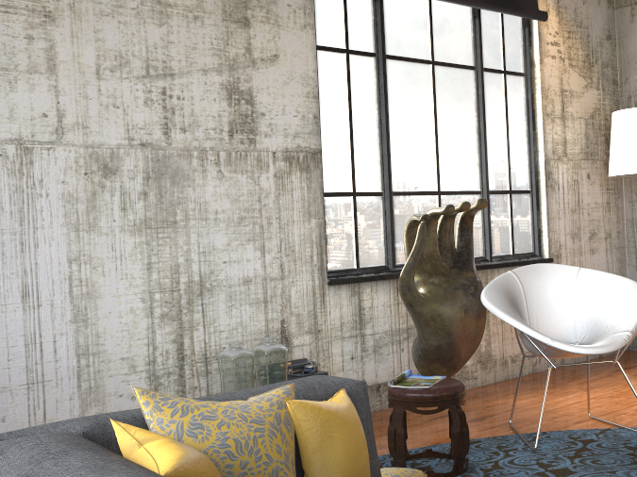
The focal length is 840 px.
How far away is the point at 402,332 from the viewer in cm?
619

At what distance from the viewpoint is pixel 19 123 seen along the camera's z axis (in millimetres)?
4496

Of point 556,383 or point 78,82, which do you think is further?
point 556,383

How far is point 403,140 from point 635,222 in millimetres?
2965

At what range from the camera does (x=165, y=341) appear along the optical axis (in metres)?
5.00

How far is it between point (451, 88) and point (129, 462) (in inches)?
211

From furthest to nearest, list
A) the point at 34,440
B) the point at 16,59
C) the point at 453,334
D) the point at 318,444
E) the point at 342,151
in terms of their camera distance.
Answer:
the point at 342,151 → the point at 453,334 → the point at 16,59 → the point at 318,444 → the point at 34,440

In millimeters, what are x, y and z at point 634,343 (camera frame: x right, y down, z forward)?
(3087, 1028, 8056)

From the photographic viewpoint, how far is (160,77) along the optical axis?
5012 millimetres

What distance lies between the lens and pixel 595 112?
25.6 feet

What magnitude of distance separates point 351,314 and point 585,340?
1.60 metres

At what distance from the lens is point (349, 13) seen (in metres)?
6.08

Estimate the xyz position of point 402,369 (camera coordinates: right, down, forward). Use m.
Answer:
(0.62, 0.97, 6.18)

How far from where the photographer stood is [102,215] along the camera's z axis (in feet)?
15.6

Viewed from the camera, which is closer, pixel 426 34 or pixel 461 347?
pixel 461 347

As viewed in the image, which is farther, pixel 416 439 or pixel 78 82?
pixel 416 439

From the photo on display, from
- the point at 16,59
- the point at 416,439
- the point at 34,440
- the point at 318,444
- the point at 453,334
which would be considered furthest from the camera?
the point at 453,334

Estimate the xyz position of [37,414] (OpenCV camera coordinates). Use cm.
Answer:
(-149, 94, 452)

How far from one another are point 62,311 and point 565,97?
16.2 ft

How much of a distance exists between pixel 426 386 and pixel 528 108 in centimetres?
376

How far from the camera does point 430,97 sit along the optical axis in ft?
21.6

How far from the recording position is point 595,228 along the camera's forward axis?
776 cm

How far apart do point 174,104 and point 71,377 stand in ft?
5.56
